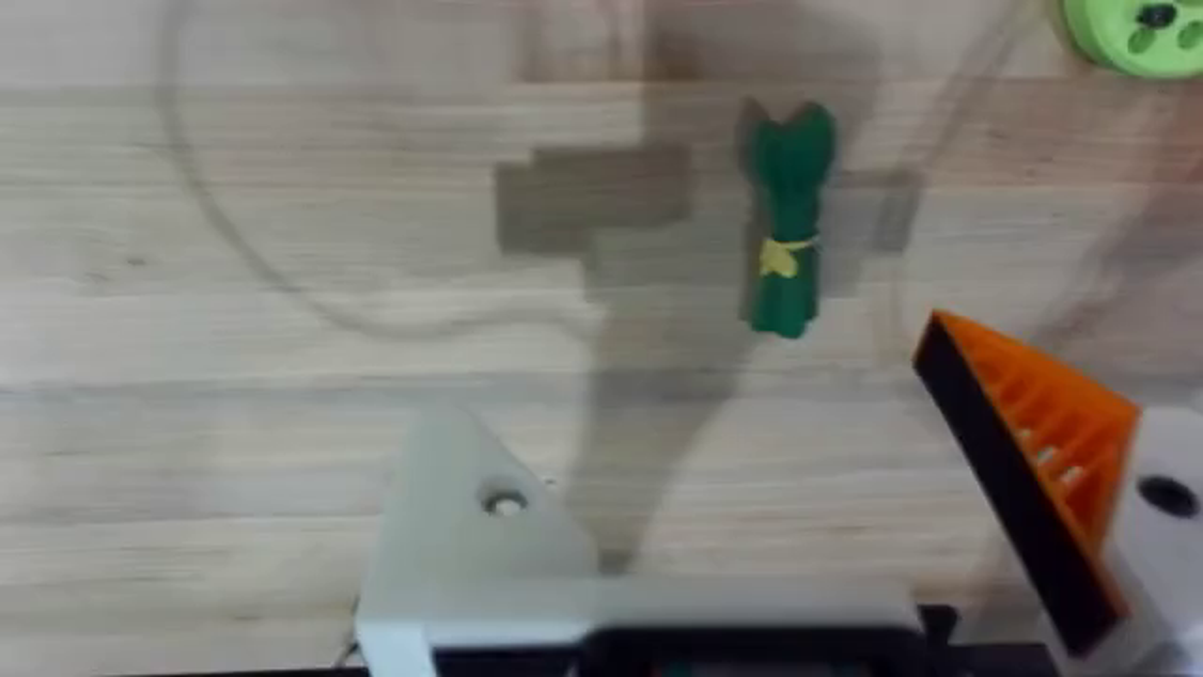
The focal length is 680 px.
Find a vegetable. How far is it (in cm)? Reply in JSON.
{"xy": [786, 222], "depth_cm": 28.5}
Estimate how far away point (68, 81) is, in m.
0.283
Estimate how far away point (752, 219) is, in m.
0.308
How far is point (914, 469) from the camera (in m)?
0.359
